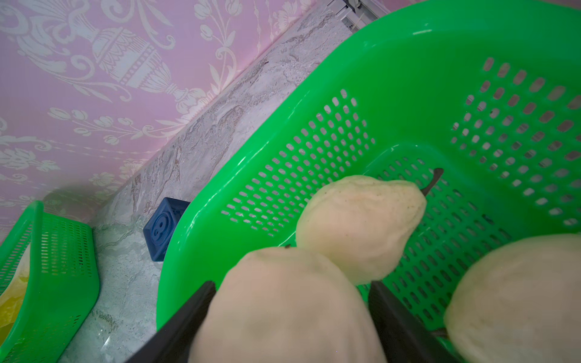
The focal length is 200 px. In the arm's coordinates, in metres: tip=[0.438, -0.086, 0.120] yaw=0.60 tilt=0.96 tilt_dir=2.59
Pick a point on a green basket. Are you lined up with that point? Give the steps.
Green basket: pixel (63, 281)
Spot straight below the gripper: (292, 294)
Offset right in the image ≈ -0.447 m
Offset up in the image ≈ -0.013 m (measured in the arm's xy plane; from this camera angle, the point appears above the landing spot)
Image right, in the arm's axes = (cos(yaw), sin(yaw)) = (cos(0.60), sin(0.60)) = (0.825, 0.565)
Image up, in the arm's axes = (-sin(yaw), cos(yaw)) = (-0.565, 0.825)
Move = offset right * image right + offset up * image up = -0.447 * (0.825, 0.565) + (-0.013) * (-0.565, 0.825) = (-0.361, -0.263) m
Goal = tip + move = (0.438, -0.086) + (-0.361, -0.263) = (0.077, -0.349) m
Distance to move = sqrt((-0.361)^2 + (-0.263)^2) = 0.447 m
Lined up (within 0.02 m)? 0.447 >= 0.02, so no
